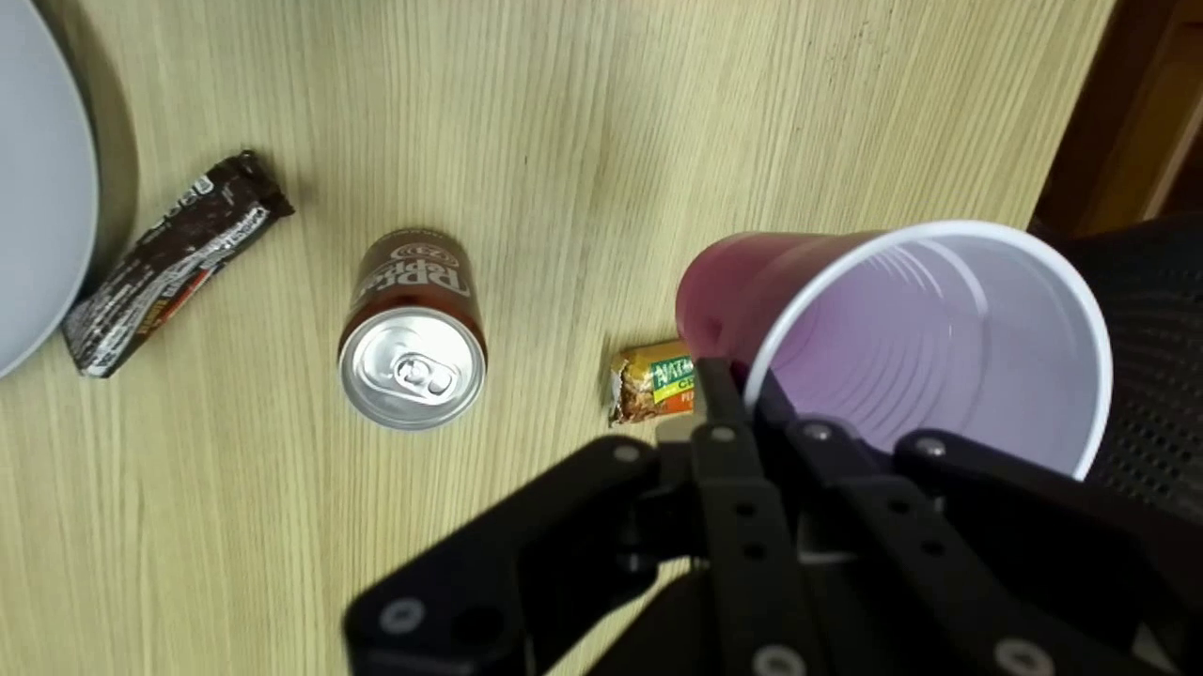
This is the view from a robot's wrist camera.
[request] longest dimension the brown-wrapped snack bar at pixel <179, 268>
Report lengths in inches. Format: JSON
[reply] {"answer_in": 4.9}
